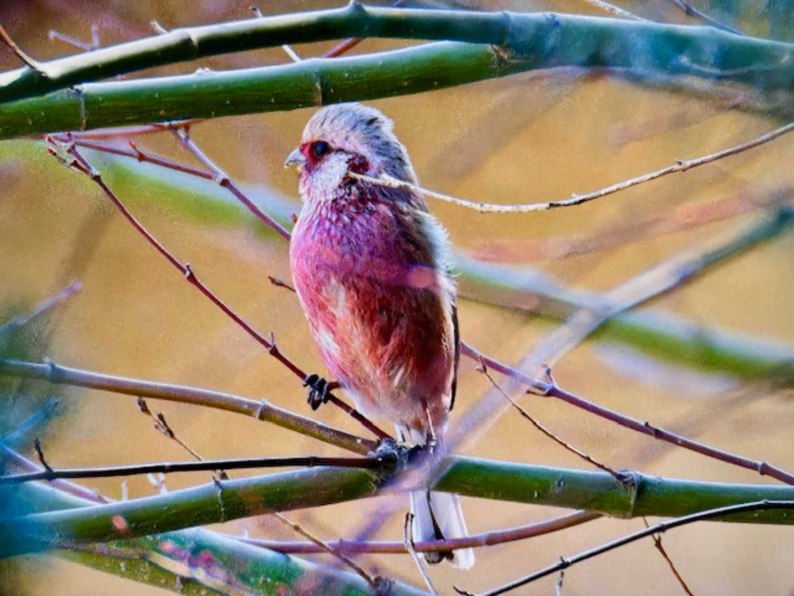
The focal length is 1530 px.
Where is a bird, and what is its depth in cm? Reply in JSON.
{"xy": [379, 293], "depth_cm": 48.6}
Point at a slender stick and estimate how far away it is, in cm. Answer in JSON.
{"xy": [432, 545], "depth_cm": 47.8}
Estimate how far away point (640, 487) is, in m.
0.46
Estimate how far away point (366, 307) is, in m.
0.48
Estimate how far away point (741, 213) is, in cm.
49.3
